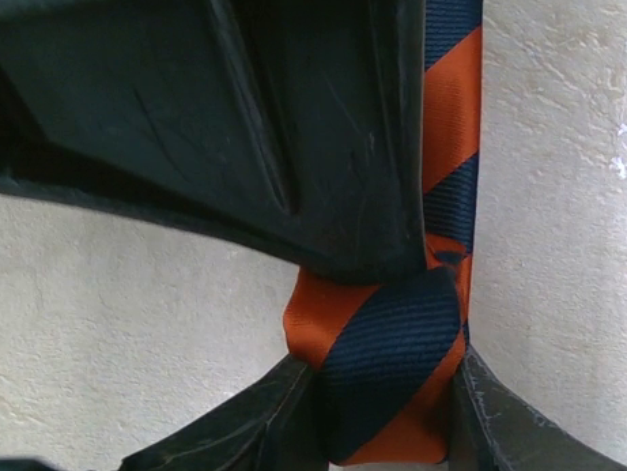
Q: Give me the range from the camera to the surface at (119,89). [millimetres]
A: About 89 mm.
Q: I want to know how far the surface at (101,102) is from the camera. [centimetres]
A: About 9.0 cm.
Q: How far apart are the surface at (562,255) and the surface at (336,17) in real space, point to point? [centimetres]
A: About 9.6 cm.
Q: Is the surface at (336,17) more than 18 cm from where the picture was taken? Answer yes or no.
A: No.
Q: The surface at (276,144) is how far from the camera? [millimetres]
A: About 96 mm.
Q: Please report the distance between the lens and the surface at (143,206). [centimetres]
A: About 10.1 cm.
